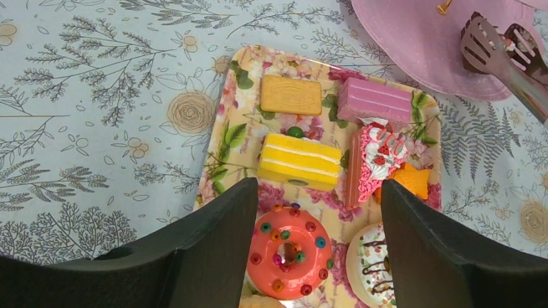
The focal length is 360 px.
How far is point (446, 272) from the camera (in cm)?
7.0
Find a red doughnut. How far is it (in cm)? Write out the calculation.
Position in the image: (288, 267)
Edges: (282, 299), (300, 209)
Apparent size = sqrt((300 - 282)^2 + (299 - 209)^2) = 92 px
Actual size: about 6.4 cm
Depth = focal length * actual size / apparent size = 360 * 6.4 / 92 = 25.0 cm
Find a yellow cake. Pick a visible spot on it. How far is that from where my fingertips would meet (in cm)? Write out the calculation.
Where the fingertips would meet: at (320, 186), depth: about 14.9 cm
Yellow cake: at (300, 162), depth: about 28.9 cm
Forward = object depth - fingertip depth = 28.9 - 14.9 = 14.0 cm
Right of the fingertips: about -1.8 cm
Down from the fingertips: about -0.2 cm
Distance = sqrt(forward^2 + right^2 + down^2) = sqrt(14.0^2 + (-1.8)^2 + (-0.2)^2) = 14.1 cm
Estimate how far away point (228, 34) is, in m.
0.344
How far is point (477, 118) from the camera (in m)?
0.404
